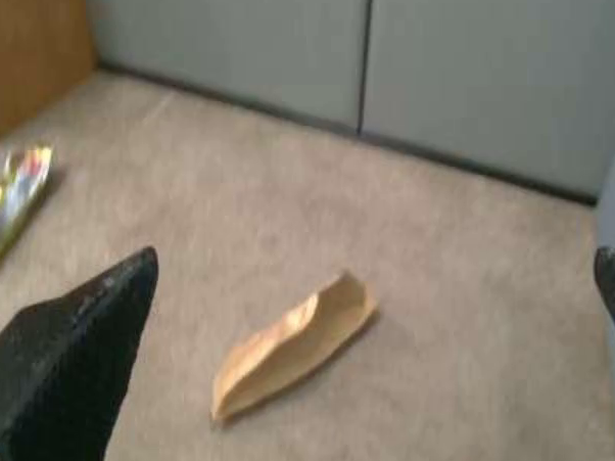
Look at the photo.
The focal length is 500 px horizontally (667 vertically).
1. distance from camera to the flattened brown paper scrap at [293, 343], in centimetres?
53.3
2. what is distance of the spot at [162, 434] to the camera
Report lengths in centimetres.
50.3
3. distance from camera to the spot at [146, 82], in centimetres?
103.3
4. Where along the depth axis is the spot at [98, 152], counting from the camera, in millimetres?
864
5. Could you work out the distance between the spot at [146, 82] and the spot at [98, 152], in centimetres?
21.3
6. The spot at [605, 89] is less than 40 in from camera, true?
yes
